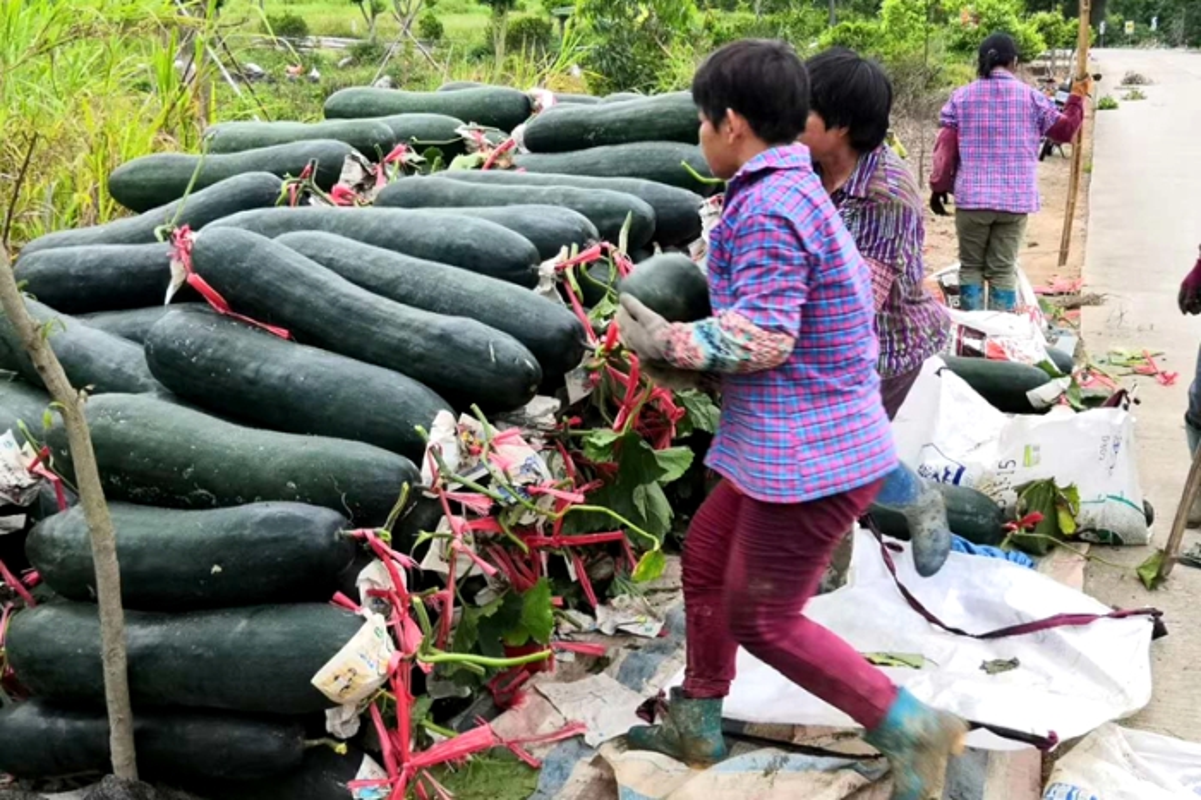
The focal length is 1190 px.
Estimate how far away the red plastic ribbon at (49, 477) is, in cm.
306.8
